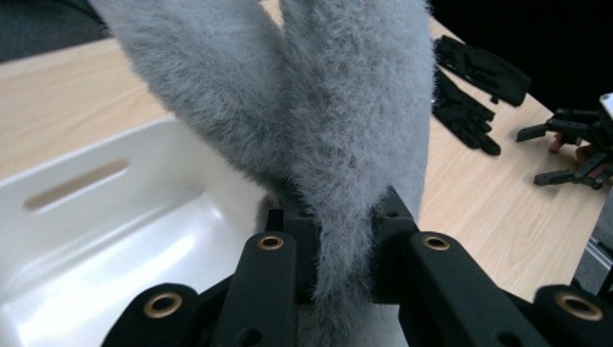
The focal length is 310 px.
Which is closer to where the photo was taken from, the point at x=226, y=220 or the point at x=340, y=193? Answer: The point at x=340, y=193
Which one is less deep in the scene, the point at x=23, y=195 or the point at x=133, y=252? Answer: The point at x=23, y=195
Say the depth of the point at x=495, y=162. (in metres) Answer: 0.466 m
Estimate the camera's range to the point at x=162, y=155. (in metres) Answer: 0.272 m
